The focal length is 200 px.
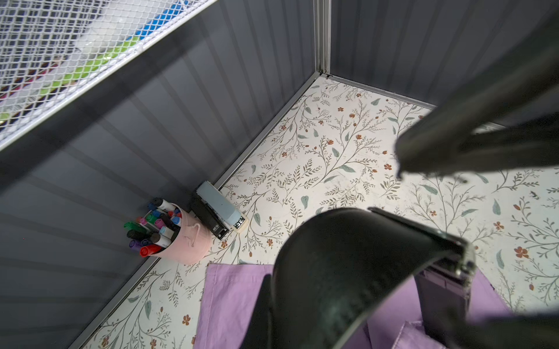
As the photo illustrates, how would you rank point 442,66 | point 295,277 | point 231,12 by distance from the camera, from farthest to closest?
1. point 442,66
2. point 231,12
3. point 295,277

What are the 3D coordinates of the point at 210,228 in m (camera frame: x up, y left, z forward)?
(-0.112, 0.154, 0.434)

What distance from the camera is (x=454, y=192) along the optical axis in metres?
0.409

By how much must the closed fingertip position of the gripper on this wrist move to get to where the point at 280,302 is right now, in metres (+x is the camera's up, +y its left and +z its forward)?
(0.010, 0.000, -0.030)

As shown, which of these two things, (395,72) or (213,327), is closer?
(213,327)

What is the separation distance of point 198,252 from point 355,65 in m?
0.689

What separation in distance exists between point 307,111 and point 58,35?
0.515 meters

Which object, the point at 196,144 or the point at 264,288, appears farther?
the point at 196,144

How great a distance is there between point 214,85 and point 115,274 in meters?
0.448

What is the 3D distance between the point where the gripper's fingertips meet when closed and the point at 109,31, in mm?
267

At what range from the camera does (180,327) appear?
0.381 metres

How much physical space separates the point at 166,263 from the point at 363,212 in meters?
0.501

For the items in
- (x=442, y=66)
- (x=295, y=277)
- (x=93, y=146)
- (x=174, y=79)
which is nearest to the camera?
(x=295, y=277)

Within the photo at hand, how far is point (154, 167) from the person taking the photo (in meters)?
0.401

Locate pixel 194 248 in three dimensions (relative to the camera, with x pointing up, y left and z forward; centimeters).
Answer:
(-14.1, 17.3, 39.7)

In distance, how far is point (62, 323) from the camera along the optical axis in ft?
1.273

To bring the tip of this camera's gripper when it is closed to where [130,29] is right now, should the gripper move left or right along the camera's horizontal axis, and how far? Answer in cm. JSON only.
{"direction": "left", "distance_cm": 15.4}

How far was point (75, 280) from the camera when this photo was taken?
0.374 m

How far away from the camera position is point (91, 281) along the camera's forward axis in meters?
0.398

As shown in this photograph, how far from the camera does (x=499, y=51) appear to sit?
420 mm

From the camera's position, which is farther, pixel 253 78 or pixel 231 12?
pixel 253 78

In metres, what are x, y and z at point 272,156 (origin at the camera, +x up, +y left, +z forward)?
(0.046, 0.019, 0.541)

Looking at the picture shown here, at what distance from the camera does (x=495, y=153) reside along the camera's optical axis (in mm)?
58

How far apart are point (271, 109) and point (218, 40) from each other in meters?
0.251

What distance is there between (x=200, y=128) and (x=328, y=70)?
51.7cm

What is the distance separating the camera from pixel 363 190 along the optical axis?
0.448 meters

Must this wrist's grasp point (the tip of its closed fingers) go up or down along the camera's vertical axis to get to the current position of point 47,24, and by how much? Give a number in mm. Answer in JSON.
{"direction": "up", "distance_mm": 171}
